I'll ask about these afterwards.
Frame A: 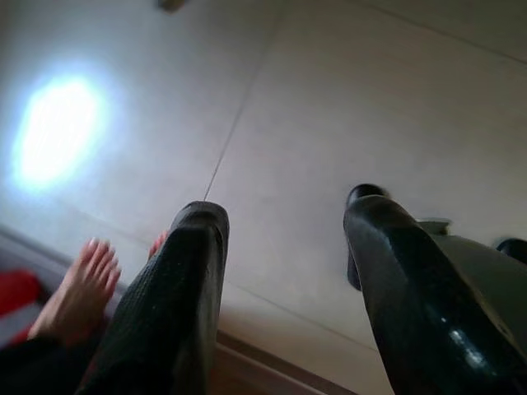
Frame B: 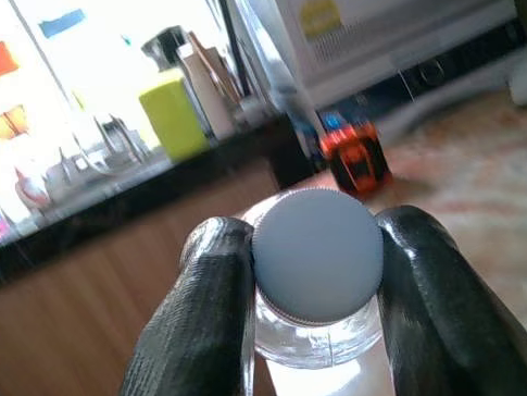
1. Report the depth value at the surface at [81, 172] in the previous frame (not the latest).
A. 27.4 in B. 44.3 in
A
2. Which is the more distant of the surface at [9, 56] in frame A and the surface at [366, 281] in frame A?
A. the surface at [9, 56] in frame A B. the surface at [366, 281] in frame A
A
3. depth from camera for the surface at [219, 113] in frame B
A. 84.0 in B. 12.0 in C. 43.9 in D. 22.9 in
C
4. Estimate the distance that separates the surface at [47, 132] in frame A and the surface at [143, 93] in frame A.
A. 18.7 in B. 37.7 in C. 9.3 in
C
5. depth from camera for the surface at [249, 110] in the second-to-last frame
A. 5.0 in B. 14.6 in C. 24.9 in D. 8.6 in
C
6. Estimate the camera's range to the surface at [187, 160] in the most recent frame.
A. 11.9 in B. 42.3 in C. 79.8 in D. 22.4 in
B
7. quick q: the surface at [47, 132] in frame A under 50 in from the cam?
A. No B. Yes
B
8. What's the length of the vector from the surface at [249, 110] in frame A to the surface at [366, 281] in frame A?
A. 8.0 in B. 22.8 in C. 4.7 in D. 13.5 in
B
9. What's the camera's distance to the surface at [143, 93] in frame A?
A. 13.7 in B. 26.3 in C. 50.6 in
B
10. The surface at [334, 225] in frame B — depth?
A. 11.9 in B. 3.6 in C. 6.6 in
B
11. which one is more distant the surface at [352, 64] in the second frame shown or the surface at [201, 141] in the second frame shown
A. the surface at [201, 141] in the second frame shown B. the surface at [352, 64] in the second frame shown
A
